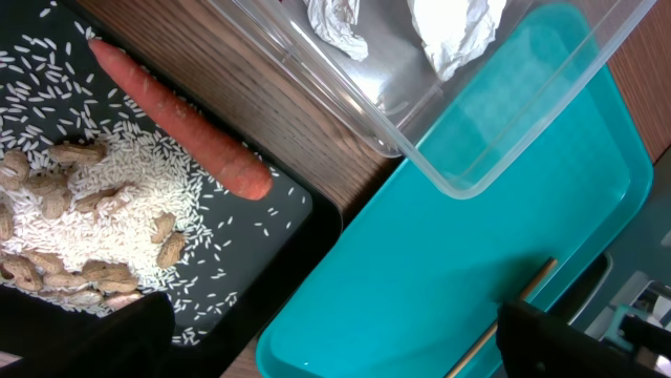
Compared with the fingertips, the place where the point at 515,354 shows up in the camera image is lower.
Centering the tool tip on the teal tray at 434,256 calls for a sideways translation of 10cm right.
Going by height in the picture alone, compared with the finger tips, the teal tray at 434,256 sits higher.
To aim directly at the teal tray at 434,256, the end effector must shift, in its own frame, down.
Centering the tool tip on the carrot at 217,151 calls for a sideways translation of 7cm left.
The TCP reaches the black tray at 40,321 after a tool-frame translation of 20cm left, 11cm down and 9cm forward.
